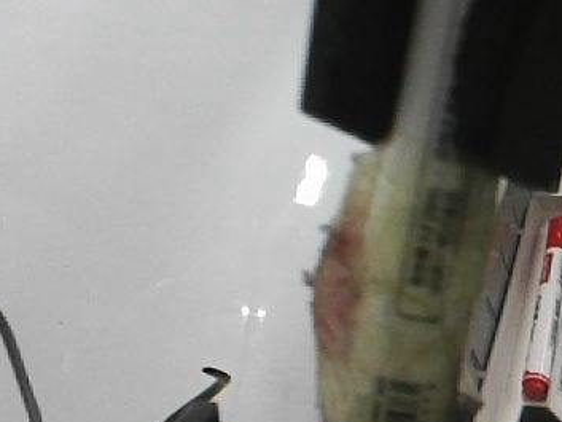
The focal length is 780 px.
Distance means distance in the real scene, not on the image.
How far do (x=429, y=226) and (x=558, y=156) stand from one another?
17mm

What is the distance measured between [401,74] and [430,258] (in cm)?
2.2

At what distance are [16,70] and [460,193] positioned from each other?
21.7 cm

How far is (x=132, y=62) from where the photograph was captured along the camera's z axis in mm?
295

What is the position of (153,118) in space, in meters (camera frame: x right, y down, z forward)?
(-0.044, -0.032, 0.284)

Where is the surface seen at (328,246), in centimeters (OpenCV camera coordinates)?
(0.7, 0.5, 11.1)

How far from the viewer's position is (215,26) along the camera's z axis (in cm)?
32.1

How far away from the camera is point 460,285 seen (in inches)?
3.77

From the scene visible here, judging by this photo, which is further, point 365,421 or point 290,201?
point 290,201

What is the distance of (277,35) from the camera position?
33.2cm

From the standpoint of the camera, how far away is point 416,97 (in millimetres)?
90

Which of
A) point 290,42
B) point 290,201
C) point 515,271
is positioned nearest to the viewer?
point 290,201

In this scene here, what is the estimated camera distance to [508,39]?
0.082m

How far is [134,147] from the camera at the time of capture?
0.899 ft

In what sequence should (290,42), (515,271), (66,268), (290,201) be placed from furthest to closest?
1. (515,271)
2. (290,42)
3. (290,201)
4. (66,268)

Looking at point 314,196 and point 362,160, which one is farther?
point 314,196

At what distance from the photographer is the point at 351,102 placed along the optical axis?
9.2cm

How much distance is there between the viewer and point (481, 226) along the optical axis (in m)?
0.093

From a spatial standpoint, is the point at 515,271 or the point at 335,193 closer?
the point at 335,193

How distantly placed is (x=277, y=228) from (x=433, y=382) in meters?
0.179

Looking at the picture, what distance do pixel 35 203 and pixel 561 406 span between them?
0.290 m

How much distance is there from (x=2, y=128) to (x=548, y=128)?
212 mm

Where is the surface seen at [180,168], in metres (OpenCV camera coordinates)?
(-0.034, -0.015, 0.276)
